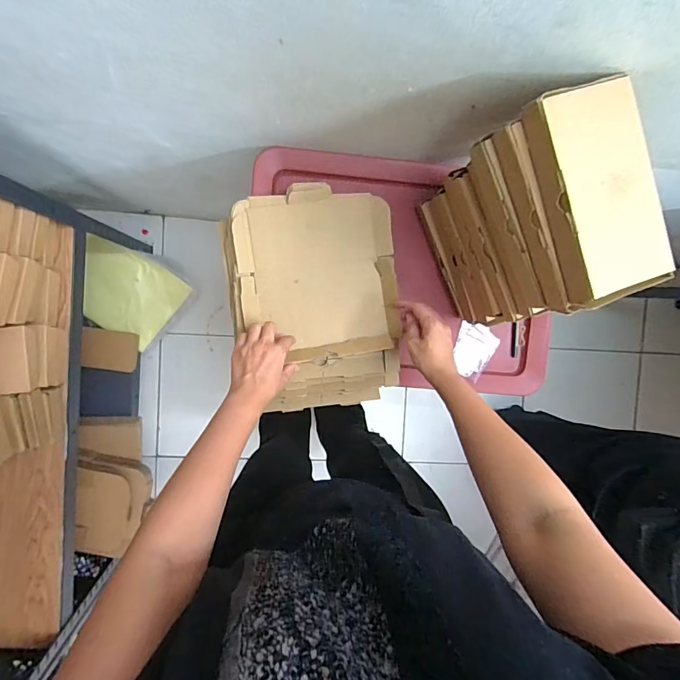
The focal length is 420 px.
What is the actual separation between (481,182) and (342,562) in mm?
428

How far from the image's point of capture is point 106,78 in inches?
18.92

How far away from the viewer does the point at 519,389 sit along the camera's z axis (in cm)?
72.9

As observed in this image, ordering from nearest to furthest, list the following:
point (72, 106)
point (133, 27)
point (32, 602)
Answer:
point (133, 27) < point (72, 106) < point (32, 602)

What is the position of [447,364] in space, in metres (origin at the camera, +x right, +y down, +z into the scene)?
(0.140, 0.032, 0.560)

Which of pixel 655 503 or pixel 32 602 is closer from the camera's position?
pixel 655 503

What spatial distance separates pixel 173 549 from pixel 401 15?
0.495 metres

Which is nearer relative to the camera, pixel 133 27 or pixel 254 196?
pixel 133 27

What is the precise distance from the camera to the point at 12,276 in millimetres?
600

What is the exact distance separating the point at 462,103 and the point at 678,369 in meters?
1.364

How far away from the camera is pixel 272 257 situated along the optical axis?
2.101 feet

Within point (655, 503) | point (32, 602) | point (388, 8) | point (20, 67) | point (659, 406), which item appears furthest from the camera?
point (659, 406)

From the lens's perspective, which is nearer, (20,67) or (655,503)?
(20,67)

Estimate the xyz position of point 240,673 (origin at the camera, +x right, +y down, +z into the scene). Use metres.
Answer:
(-0.051, 0.170, 0.211)

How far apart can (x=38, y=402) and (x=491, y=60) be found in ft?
2.720

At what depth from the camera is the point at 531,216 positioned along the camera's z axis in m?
0.448

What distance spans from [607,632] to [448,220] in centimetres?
48.5

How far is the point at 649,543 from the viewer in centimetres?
63.9

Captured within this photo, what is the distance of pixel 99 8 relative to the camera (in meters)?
0.363

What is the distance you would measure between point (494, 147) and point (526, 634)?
17.07 inches

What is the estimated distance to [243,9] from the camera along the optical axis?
0.355m

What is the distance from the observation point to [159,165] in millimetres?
779

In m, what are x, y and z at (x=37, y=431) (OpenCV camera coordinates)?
(-0.532, 0.159, 0.701)
